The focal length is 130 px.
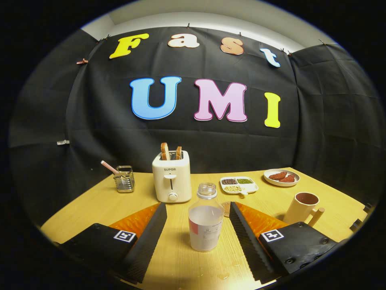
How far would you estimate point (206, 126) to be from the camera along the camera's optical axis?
768mm

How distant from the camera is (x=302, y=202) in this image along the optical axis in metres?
0.256

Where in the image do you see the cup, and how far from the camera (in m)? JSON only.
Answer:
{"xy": [300, 207], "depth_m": 0.205}

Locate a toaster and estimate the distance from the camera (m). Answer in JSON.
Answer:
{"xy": [171, 182], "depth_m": 0.381}

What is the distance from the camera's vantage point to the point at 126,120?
0.696 metres

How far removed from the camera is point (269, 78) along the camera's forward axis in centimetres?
82.5

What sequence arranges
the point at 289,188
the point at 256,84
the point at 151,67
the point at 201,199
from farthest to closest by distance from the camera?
the point at 256,84
the point at 151,67
the point at 289,188
the point at 201,199

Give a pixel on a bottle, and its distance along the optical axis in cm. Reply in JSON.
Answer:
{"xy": [205, 219], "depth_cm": 16.7}

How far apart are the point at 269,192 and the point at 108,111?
98.0cm

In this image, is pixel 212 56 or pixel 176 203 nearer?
pixel 176 203

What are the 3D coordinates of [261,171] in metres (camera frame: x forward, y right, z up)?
(0.694, 0.404, -0.183)

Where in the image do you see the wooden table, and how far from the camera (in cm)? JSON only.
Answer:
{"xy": [100, 205], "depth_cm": 32.9}

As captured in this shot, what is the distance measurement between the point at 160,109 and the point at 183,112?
0.138 meters

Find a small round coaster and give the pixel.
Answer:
(225, 208)

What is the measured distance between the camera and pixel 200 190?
18.2cm

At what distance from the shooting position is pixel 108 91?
2.141ft

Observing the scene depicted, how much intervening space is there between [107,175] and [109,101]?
536 millimetres

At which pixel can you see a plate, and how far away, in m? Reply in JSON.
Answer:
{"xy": [281, 178], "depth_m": 0.532}

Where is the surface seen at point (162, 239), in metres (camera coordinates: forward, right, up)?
(0.227, -0.078, -0.257)

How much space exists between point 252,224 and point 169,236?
262 millimetres

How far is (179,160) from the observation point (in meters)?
0.404

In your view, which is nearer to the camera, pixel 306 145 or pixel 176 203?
pixel 176 203

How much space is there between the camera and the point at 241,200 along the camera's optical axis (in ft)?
1.355
